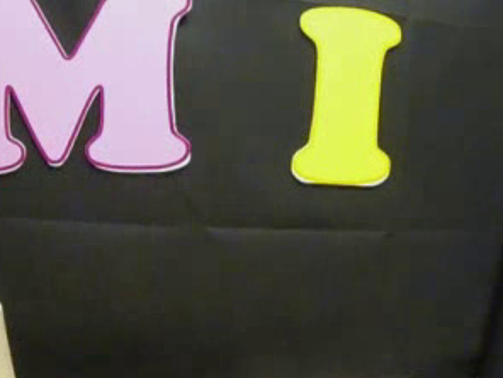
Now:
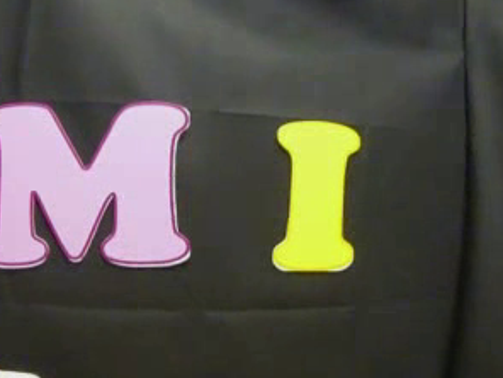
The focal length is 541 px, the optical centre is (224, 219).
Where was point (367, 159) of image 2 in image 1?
[409, 54]
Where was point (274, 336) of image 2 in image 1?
[289, 262]
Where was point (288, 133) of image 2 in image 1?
[313, 20]
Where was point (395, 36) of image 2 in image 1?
out of view
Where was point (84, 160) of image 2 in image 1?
[66, 49]
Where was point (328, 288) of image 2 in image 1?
[357, 207]
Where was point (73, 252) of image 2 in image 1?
[54, 155]
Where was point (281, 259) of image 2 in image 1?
[301, 168]
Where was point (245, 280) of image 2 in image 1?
[257, 192]
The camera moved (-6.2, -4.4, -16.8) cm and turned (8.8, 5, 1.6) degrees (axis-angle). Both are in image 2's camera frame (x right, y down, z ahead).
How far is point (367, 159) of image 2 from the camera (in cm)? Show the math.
In image 1: (409, 54)
Lens distortion: too large to triangulate
Estimated depth ≈ 107.7 cm
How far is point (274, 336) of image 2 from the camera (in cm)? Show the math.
In image 1: (289, 262)
Lens distortion: too large to triangulate
Estimated depth ≈ 103.7 cm
